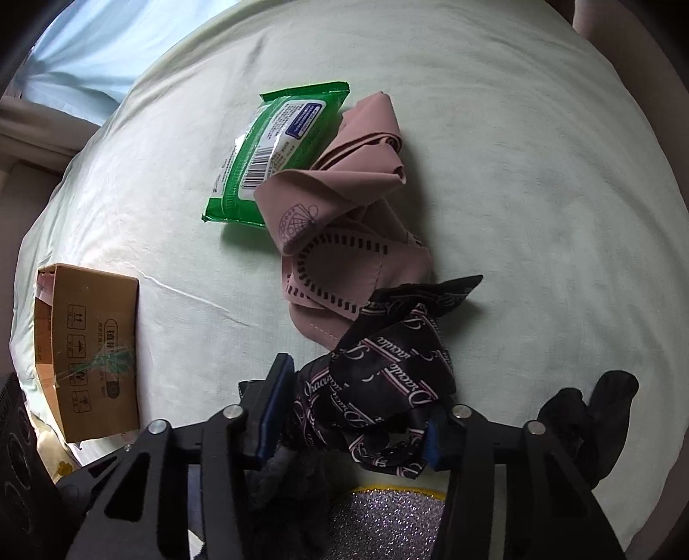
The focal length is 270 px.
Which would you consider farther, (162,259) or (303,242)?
(162,259)

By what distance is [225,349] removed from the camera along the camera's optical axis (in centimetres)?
16.1

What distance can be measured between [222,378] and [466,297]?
0.512 feet

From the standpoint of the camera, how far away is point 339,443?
9.1 cm

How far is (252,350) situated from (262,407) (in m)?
0.08

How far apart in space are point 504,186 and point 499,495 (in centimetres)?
16.6

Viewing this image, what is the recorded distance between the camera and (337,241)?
0.11 meters

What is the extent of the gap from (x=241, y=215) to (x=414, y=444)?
14.3cm

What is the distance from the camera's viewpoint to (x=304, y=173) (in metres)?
0.09

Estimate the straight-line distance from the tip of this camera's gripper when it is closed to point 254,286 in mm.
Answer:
75

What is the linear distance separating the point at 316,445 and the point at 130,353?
23.2cm

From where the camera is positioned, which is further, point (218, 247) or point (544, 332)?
point (218, 247)

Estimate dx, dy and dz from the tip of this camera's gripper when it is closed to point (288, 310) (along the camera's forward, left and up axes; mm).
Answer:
(18, 32, 27)

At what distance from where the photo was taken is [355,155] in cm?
9.4

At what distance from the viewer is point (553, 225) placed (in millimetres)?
102

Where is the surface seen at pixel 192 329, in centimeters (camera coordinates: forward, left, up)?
(17.4, 11.3, -2.6)

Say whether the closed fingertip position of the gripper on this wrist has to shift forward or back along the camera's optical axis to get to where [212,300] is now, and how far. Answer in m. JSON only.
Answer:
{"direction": "forward", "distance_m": 0.040}

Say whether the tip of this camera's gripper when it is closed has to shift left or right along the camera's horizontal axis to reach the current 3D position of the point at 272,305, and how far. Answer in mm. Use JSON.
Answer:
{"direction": "left", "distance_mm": 43}

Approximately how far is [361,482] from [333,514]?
0.086 feet

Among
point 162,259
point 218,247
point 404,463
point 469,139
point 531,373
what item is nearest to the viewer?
point 404,463

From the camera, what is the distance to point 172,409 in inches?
6.90

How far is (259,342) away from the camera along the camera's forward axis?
0.15 metres

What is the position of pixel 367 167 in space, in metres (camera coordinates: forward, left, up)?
(0.091, -0.009, 0.048)

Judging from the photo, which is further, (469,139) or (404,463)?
(469,139)

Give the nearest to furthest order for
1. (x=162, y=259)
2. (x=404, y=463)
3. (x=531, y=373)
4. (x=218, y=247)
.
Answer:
(x=404, y=463) → (x=531, y=373) → (x=218, y=247) → (x=162, y=259)

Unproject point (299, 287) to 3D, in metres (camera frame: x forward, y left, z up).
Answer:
(0.121, 0.020, 0.003)

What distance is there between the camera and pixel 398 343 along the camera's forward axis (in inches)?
3.51
